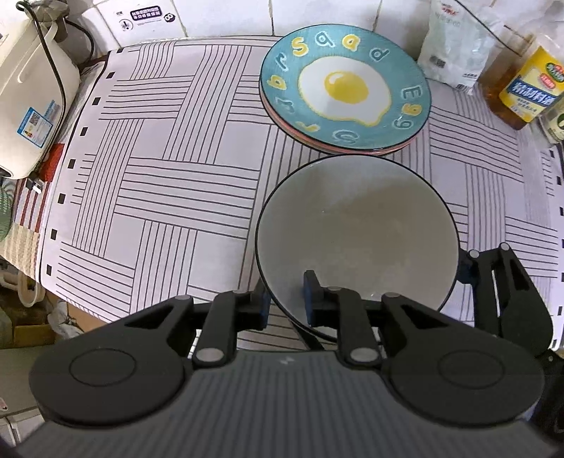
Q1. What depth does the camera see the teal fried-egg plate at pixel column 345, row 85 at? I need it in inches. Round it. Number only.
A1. 11

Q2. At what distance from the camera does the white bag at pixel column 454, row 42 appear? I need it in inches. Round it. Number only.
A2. 9

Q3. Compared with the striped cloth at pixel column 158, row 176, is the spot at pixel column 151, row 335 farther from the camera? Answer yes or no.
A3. no

